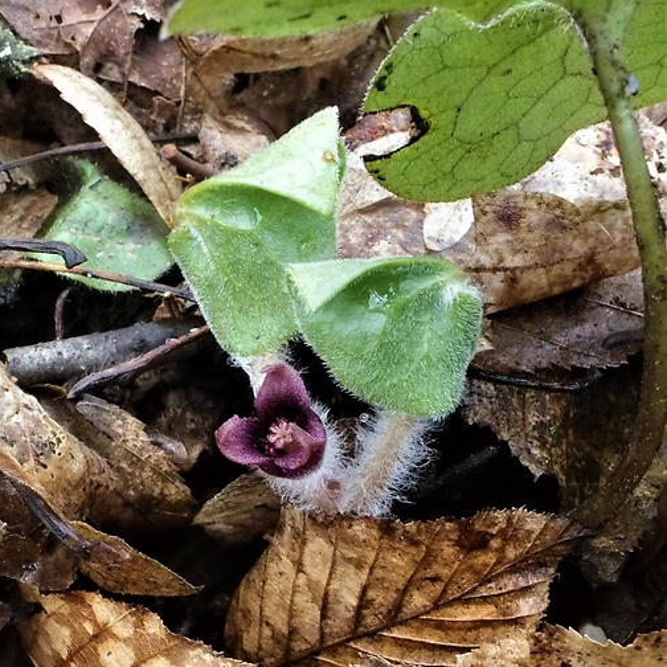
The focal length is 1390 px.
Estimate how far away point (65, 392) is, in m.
0.174
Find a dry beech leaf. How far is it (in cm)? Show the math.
Location: (391, 589)
Opposite edges: (226, 623), (571, 547)
Size in the image = sqrt((571 - 226)^2 + (623 - 547)^2) = 353 px
Real size: about 4.0 cm
Depth = focal length * real size / size in the image = 1390 * 4.0 / 353 = 15.8 cm
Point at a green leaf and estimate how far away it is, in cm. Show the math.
Location: (260, 233)
Opposite edges: (215, 331), (326, 109)
Size in the image = sqrt((326 - 215)^2 + (331 - 109)^2) = 248 px
Real size: about 2.7 cm
Depth = focal length * real size / size in the image = 1390 * 2.7 / 248 = 15.1 cm
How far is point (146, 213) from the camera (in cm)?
19.2
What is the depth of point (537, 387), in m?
0.168
